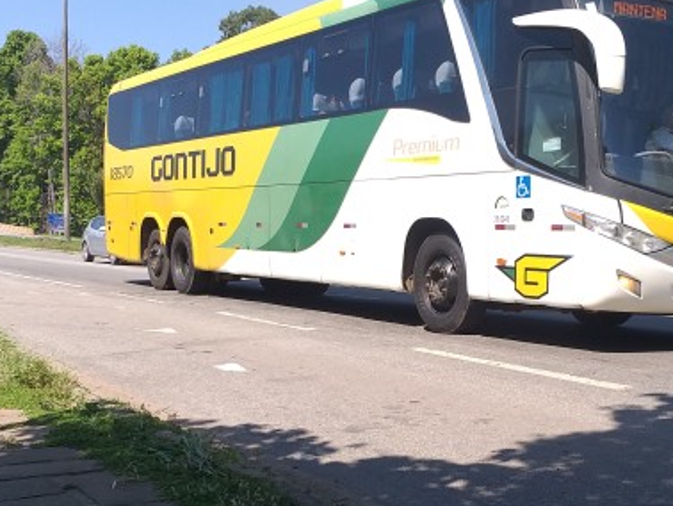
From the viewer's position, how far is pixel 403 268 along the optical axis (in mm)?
12594

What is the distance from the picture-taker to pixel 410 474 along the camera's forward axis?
583 centimetres

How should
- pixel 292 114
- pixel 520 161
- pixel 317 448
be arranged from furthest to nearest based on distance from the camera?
1. pixel 292 114
2. pixel 520 161
3. pixel 317 448

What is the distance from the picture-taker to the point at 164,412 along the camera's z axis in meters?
7.62

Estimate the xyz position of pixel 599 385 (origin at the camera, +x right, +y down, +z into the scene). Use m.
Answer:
(2.17, 1.10, 8.45)

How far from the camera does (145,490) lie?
17.1ft

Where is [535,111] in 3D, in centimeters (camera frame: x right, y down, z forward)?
(202, -144, 1053)

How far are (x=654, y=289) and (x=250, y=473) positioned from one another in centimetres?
552

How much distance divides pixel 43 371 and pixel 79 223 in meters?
64.5

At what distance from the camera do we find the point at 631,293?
971cm

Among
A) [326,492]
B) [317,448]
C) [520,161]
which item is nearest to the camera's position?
[326,492]

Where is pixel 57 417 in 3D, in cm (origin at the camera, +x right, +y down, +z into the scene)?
(-184, 109, 697)

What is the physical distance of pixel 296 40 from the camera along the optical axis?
1514 centimetres

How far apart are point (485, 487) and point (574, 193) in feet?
16.5

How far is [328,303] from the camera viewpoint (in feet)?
56.3

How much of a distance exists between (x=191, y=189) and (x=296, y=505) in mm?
13888

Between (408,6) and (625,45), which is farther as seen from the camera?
(408,6)

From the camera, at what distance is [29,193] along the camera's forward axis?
80710 millimetres

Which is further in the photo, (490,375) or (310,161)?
(310,161)

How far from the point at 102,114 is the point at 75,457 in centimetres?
5849

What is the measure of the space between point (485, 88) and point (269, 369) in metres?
3.88

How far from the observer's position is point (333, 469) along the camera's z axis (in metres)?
6.03
